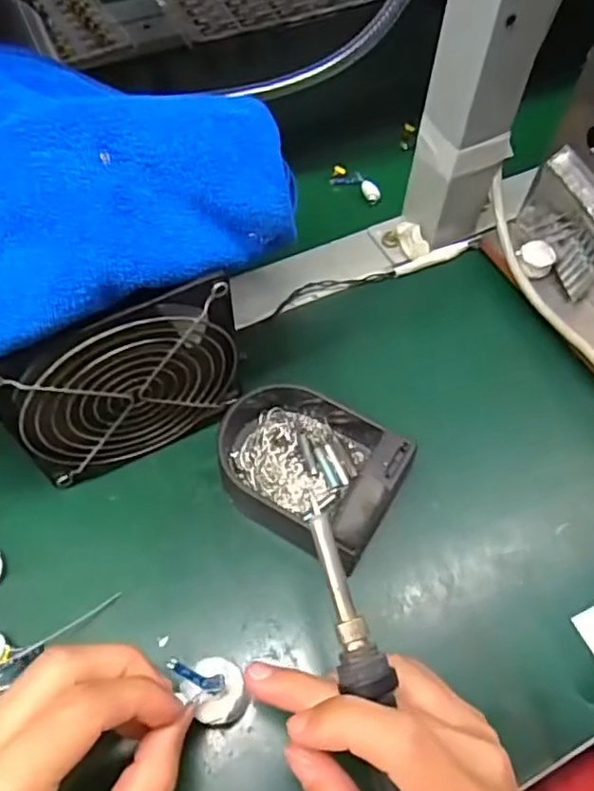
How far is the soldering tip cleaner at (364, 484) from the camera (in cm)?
35.3
